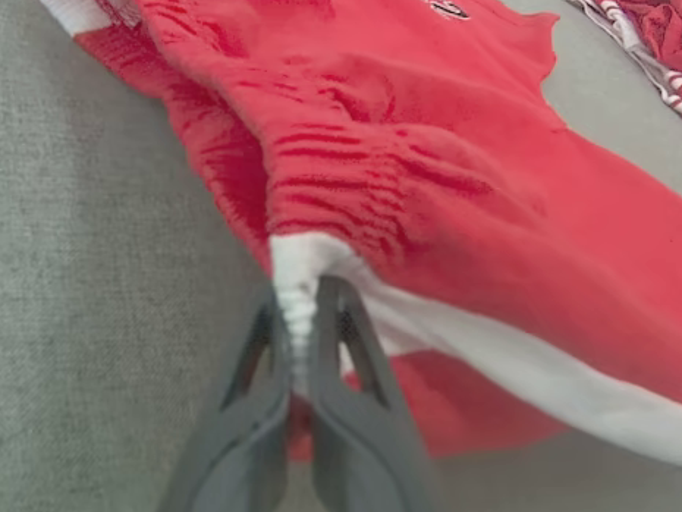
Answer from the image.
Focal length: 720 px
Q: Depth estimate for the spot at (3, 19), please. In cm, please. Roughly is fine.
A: The camera is 20 centimetres from the spot at (3, 19).
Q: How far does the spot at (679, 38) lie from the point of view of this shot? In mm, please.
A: The spot at (679, 38) sits about 515 millimetres away.
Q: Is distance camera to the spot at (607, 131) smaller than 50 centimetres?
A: Yep.
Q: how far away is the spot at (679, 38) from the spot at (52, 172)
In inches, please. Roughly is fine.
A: About 19 inches apart.
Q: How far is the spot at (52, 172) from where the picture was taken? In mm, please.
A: 180 millimetres, roughly.
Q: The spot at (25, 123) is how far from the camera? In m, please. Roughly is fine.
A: Roughly 0.18 metres.
